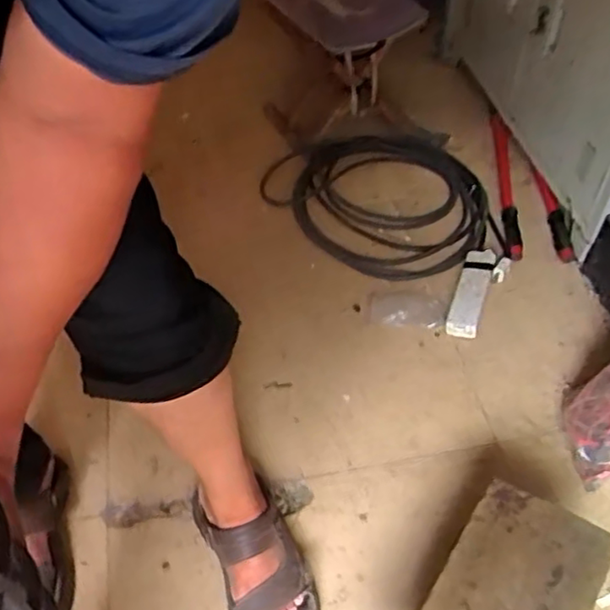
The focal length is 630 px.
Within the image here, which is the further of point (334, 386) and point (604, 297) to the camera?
point (604, 297)

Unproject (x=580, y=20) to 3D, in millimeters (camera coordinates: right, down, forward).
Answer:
(459, -469, 1095)

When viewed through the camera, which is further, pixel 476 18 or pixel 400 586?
pixel 476 18

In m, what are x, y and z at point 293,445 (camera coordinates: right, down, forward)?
(-0.018, 0.219, 0.965)

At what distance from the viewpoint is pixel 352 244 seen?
125.6 centimetres

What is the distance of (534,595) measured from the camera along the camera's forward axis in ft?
2.25

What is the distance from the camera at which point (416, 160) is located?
4.745ft

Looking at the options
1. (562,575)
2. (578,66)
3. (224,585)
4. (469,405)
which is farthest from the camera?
(578,66)

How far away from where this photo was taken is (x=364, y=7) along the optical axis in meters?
1.30

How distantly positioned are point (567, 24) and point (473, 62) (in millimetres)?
344

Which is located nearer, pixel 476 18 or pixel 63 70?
pixel 63 70

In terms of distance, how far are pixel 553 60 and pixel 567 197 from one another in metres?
0.24

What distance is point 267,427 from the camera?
99.1cm

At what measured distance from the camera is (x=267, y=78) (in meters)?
1.58

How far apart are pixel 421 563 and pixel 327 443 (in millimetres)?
222

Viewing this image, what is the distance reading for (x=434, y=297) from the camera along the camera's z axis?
3.750 feet

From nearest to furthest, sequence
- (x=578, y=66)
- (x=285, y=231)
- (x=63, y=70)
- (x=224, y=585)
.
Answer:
(x=63, y=70) → (x=224, y=585) → (x=578, y=66) → (x=285, y=231)

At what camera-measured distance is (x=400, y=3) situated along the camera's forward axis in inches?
48.68

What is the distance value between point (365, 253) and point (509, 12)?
574mm

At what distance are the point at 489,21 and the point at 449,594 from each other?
1.18 metres

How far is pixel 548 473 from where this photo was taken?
0.95 m

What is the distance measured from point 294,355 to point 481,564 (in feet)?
1.61

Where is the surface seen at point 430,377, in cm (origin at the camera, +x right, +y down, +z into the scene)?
(21.0, 12.2, 105.2)
